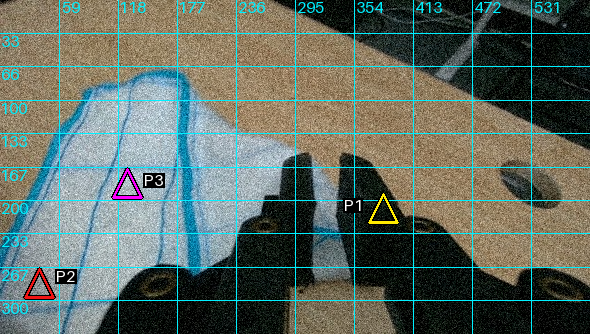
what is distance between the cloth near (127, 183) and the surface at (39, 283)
0.076 m

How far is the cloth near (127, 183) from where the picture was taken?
0.217 m

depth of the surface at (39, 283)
0.172 m

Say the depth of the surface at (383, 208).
0.075 m

